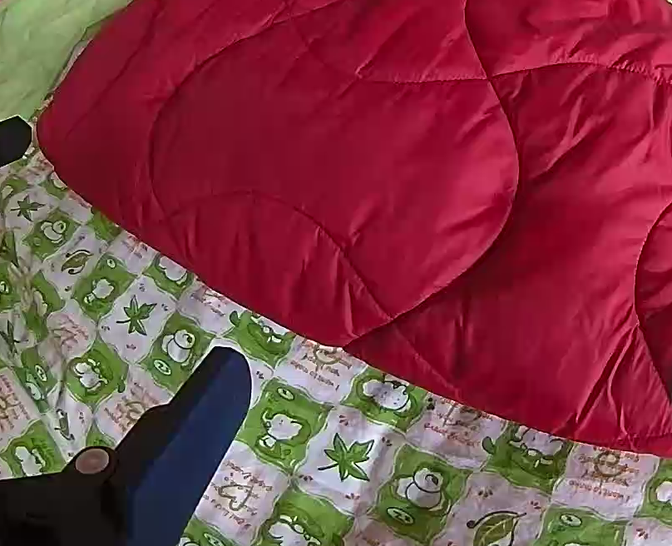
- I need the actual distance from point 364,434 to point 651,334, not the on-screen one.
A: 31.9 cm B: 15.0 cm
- B
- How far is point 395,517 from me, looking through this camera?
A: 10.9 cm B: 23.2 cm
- B
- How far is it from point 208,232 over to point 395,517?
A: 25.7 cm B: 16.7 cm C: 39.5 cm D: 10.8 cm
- B
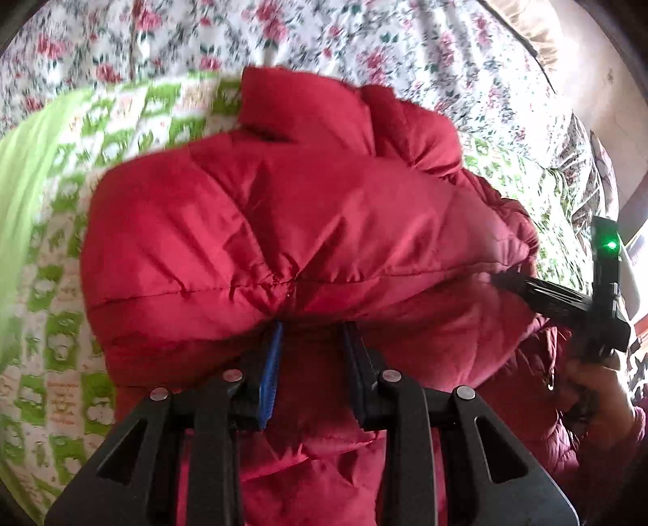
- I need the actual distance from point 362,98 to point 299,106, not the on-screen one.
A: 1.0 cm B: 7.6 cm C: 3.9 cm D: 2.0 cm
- B
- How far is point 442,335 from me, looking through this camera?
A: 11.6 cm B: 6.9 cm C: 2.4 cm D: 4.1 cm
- A
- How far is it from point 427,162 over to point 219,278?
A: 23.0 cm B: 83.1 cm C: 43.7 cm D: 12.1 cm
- A
